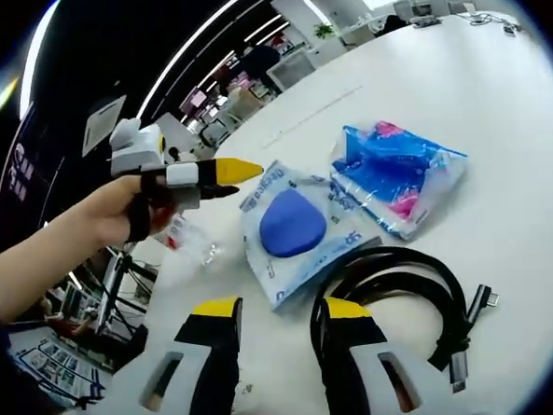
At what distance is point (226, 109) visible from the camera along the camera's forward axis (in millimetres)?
2313

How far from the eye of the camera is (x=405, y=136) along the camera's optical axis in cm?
17.2

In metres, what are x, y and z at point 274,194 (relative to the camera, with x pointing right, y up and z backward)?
(-0.003, 0.019, -0.282)

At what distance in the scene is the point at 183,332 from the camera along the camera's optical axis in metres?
0.061

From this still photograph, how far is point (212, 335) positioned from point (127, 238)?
0.187 meters

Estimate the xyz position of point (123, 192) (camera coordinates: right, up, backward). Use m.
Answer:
(-0.162, 0.017, -0.161)

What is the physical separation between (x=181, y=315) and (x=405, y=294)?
0.347 metres

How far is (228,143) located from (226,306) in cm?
97.3

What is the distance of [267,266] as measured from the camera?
201mm

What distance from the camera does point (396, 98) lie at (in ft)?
0.776

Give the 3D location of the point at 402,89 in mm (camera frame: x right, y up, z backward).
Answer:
(213, 204, -238)

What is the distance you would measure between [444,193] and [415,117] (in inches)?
5.36

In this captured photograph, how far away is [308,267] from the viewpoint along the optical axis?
0.546ft

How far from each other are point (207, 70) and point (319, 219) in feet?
19.608

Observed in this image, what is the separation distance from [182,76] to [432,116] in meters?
6.138

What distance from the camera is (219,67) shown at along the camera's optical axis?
257.6 centimetres

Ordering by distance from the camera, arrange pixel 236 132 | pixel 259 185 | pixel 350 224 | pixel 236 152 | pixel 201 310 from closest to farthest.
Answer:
pixel 201 310, pixel 350 224, pixel 259 185, pixel 236 152, pixel 236 132

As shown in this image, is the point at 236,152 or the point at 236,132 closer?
the point at 236,152

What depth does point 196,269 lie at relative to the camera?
0.351 meters

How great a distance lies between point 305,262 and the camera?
0.578ft

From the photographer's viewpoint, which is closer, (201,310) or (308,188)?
(201,310)

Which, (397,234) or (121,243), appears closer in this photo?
(397,234)

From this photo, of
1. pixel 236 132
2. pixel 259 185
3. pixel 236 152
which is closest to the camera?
pixel 259 185
